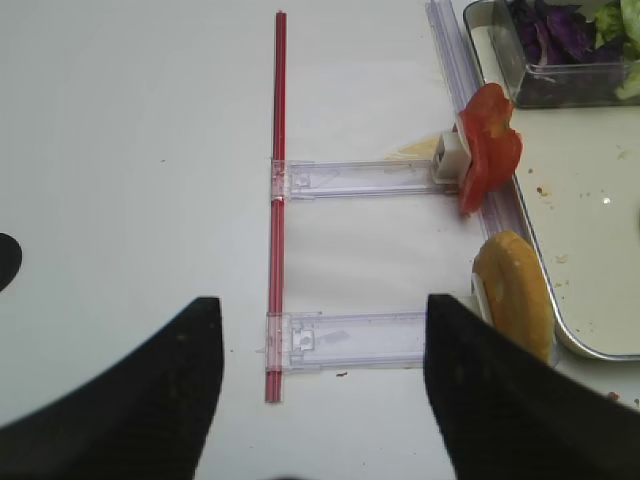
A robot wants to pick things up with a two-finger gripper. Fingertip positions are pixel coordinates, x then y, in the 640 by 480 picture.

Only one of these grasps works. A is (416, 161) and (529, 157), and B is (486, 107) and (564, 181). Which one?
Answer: A

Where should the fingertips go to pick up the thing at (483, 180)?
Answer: [[414, 148], [524, 146]]

